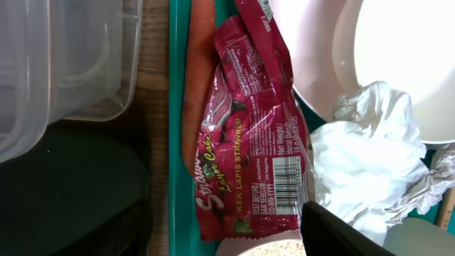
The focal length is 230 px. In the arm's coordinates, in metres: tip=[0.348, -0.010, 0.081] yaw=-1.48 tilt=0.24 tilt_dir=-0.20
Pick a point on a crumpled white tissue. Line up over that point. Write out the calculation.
Crumpled white tissue: at (356, 163)
Where the gripper would land: (221, 166)
Offset right in the picture ~ 0.075 m
Offset up in the picture ~ 0.007 m
Picture right, in the arm's axes = (cos(yaw), sin(yaw)) = (cos(-1.48), sin(-1.48)) = (0.091, -0.996)
Picture up, in the arm's axes = (-sin(yaw), cos(yaw)) = (0.996, 0.091)
Move = offset right * picture right + offset up * picture up = 0.075 * (0.091, -0.996) + 0.007 * (0.996, 0.091) = (0.014, -0.074) m
Target = tip + move = (0.348, -0.010) + (0.014, -0.074) = (0.362, -0.084) m
Length of the move = sqrt(0.014**2 + (-0.074)**2) = 0.075 m
Lined up already (within 0.02 m)? 0.075 >= 0.02, so no
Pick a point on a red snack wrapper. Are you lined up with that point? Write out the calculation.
Red snack wrapper: at (244, 142)
Where the gripper would land: (221, 166)
Offset right in the picture ~ 0.015 m
Offset up in the picture ~ 0.014 m
Picture right, in the arm's axes = (cos(yaw), sin(yaw)) = (cos(-1.48), sin(-1.48)) = (0.091, -0.996)
Picture up, in the arm's axes = (-sin(yaw), cos(yaw)) = (0.996, 0.091)
Move = offset right * picture right + offset up * picture up = 0.015 * (0.091, -0.996) + 0.014 * (0.996, 0.091) = (0.015, -0.014) m
Target = tip + move = (0.348, -0.010) + (0.015, -0.014) = (0.363, -0.024) m
Length of the move = sqrt(0.015**2 + (-0.014)**2) = 0.021 m
Lined up (within 0.02 m)? 0.021 >= 0.02, so no
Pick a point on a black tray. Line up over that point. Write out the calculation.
Black tray: at (64, 192)
Where the gripper would land: (221, 166)
Offset right in the picture ~ -0.121 m
Offset up in the picture ~ -0.035 m
Picture right, in the arm's axes = (cos(yaw), sin(yaw)) = (cos(-1.48), sin(-1.48)) = (0.091, -0.996)
Picture up, in the arm's axes = (-sin(yaw), cos(yaw)) = (0.996, 0.091)
Move = offset right * picture right + offset up * picture up = -0.121 * (0.091, -0.996) + (-0.035) * (0.996, 0.091) = (-0.046, 0.117) m
Target = tip + move = (0.348, -0.010) + (-0.046, 0.117) = (0.302, 0.107) m
Length of the move = sqrt((-0.046)**2 + 0.117**2) = 0.126 m
Lined up already (within 0.02 m)? 0.126 >= 0.02, so no
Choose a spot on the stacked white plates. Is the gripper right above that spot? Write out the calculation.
Stacked white plates: at (405, 49)
Where the gripper would land: (221, 166)
Offset right in the picture ~ 0.133 m
Offset up in the picture ~ 0.075 m
Picture right, in the arm's axes = (cos(yaw), sin(yaw)) = (cos(-1.48), sin(-1.48)) = (0.091, -0.996)
Picture up, in the arm's axes = (-sin(yaw), cos(yaw)) = (0.996, 0.091)
Move = offset right * picture right + offset up * picture up = 0.133 * (0.091, -0.996) + 0.075 * (0.996, 0.091) = (0.087, -0.126) m
Target = tip + move = (0.348, -0.010) + (0.087, -0.126) = (0.435, -0.136) m
Length of the move = sqrt(0.087**2 + (-0.126)**2) = 0.153 m
Lined up (within 0.02 m)? 0.153 >= 0.02, so no
